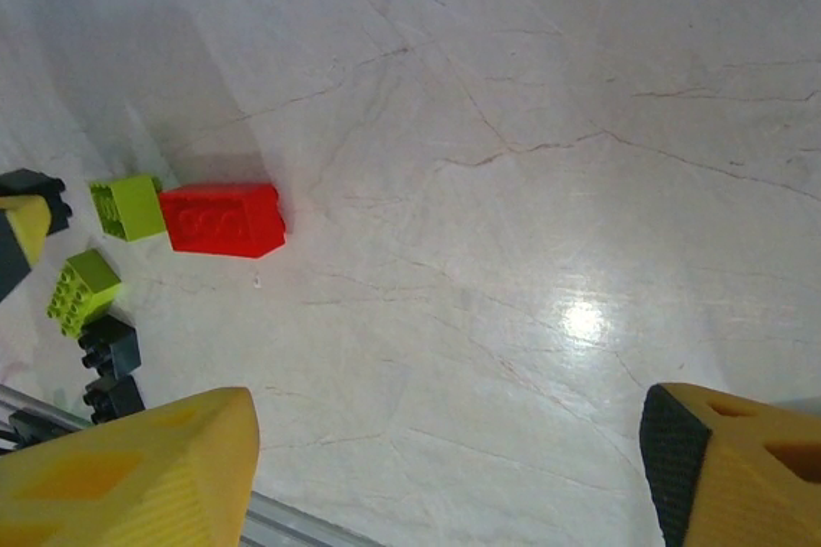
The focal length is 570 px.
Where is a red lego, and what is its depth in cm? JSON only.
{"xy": [212, 219], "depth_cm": 27.7}
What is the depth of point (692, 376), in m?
0.21
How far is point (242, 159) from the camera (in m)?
0.28
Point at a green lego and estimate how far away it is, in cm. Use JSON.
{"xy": [126, 202], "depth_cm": 27.8}
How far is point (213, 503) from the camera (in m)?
0.08
